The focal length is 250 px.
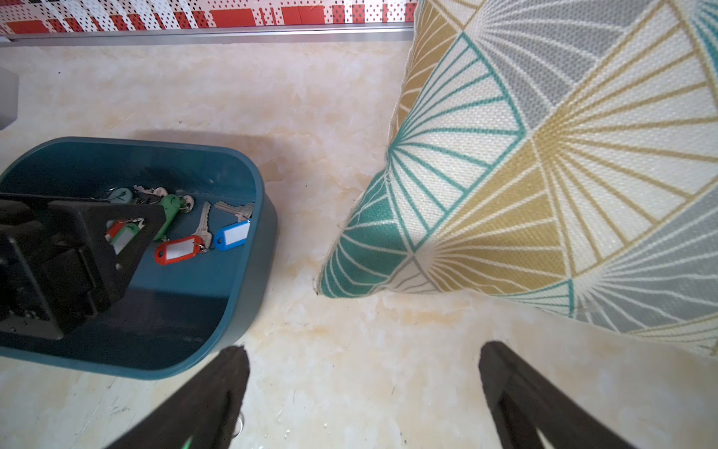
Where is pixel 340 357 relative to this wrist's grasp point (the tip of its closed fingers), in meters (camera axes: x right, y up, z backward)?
(-0.018, -0.059, -0.121)

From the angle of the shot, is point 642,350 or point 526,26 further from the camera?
point 642,350

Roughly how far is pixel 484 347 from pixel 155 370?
0.195 m

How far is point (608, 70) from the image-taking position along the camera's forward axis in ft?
0.354

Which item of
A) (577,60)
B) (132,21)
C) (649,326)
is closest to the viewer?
(577,60)

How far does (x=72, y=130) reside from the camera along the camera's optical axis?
325mm

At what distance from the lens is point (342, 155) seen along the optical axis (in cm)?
28.5

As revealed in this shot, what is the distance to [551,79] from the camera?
0.113 meters

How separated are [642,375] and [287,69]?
18.23 inches

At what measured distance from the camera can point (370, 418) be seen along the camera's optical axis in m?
0.200

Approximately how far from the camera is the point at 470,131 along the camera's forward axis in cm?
12.2

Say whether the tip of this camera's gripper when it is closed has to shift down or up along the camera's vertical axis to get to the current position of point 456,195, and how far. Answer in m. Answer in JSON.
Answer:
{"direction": "up", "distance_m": 0.063}

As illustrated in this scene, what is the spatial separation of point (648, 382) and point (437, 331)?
0.535 ft

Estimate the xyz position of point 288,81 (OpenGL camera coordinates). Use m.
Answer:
(-0.096, 0.171, -0.329)

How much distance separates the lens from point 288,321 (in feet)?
0.751

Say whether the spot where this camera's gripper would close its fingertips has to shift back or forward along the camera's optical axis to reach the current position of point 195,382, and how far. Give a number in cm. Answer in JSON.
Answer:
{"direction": "back", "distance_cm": 2.0}

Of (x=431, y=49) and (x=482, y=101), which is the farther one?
(x=431, y=49)

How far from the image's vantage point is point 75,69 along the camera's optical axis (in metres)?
0.364

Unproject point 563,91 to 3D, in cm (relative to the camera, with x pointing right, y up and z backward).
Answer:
(9.0, 5.3, -11.1)

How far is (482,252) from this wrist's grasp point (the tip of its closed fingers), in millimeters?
81

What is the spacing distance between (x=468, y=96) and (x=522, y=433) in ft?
0.421

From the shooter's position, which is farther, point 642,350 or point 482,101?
point 642,350

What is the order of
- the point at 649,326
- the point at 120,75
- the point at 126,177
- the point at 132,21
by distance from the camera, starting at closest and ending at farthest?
the point at 649,326
the point at 126,177
the point at 120,75
the point at 132,21

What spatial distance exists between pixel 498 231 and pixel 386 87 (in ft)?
0.826

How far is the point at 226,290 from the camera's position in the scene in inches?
9.45

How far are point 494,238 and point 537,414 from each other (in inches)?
2.88

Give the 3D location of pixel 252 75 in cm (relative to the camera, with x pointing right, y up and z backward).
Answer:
(-14.6, 18.3, -33.8)
